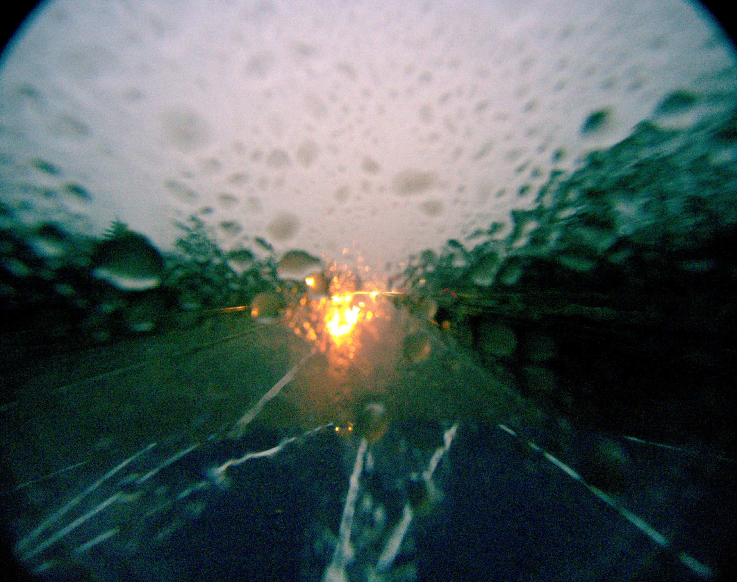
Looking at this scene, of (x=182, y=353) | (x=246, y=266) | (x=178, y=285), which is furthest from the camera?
(x=246, y=266)

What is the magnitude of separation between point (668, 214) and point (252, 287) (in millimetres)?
59737

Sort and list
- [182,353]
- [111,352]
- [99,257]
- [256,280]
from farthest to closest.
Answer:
[256,280], [99,257], [111,352], [182,353]

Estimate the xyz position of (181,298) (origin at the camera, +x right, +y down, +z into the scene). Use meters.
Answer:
(-25.99, 0.69, 35.67)

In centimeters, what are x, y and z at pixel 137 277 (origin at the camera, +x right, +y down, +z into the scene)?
(-3931, -272, 4381)

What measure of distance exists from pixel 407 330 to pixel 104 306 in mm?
29761

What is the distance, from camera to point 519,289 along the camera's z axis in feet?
173

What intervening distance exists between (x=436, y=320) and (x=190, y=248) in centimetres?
8280

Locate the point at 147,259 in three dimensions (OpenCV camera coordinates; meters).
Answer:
(-31.84, -4.96, 37.02)

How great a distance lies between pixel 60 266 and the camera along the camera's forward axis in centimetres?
2084

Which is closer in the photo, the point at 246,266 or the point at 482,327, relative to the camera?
the point at 482,327

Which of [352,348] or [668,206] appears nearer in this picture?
[352,348]

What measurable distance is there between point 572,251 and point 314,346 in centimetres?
4880

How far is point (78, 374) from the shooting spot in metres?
5.85

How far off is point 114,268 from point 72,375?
34143mm

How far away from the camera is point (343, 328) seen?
11.7 meters

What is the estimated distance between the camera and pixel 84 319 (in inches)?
871

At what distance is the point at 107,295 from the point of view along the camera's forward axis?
25.6 meters

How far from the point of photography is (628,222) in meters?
36.9

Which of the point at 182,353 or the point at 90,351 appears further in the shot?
the point at 90,351

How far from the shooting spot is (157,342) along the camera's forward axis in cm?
994

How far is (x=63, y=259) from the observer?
815 inches

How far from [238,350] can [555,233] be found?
47537 mm
